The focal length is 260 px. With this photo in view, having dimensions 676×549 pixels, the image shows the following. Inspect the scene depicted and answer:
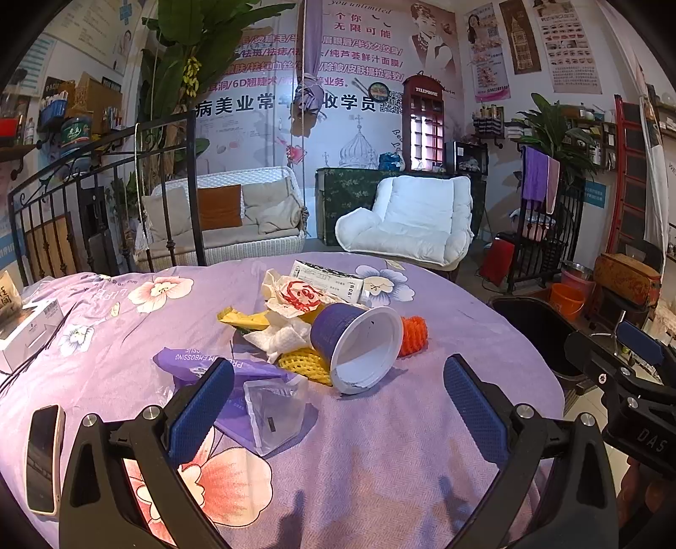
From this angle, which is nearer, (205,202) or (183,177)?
(205,202)

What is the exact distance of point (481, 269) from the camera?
1.822 metres

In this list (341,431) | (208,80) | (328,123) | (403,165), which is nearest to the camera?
(341,431)

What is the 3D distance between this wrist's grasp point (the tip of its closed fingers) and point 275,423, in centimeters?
10.9

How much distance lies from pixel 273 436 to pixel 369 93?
10.152 ft

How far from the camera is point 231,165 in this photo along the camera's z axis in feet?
7.446

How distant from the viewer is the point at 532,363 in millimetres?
259

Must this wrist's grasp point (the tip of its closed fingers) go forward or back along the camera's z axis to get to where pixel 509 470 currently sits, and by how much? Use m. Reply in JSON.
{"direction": "back", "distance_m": 0.090}

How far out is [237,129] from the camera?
2.134m

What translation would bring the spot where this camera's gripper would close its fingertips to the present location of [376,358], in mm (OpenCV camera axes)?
(41, 48, 146)

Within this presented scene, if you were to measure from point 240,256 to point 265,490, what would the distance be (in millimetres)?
1384

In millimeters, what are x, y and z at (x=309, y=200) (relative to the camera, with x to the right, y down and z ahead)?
(-317, -877, 2635)

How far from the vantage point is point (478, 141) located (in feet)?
8.273

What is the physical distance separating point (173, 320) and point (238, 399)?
259 millimetres

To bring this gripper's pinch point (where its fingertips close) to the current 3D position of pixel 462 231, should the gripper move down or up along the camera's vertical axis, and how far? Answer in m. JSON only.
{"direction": "up", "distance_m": 0.312}

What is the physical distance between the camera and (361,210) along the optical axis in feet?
5.258

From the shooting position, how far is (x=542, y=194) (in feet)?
4.017

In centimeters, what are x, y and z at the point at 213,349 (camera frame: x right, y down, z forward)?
(-17.0, 8.9, 31.6)

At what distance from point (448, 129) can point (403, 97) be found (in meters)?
0.706

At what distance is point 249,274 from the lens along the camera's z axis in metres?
0.519

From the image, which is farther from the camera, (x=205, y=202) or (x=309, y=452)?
(x=205, y=202)

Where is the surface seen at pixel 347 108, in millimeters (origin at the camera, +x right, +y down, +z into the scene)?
(81, -1877, 2325)

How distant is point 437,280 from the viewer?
1.703 feet

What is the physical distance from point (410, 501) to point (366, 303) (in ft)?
1.085

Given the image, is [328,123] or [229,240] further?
[328,123]

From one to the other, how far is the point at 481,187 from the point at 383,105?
4.849ft

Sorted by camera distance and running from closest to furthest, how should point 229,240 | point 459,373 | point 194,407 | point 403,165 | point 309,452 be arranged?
1. point 194,407
2. point 459,373
3. point 309,452
4. point 229,240
5. point 403,165
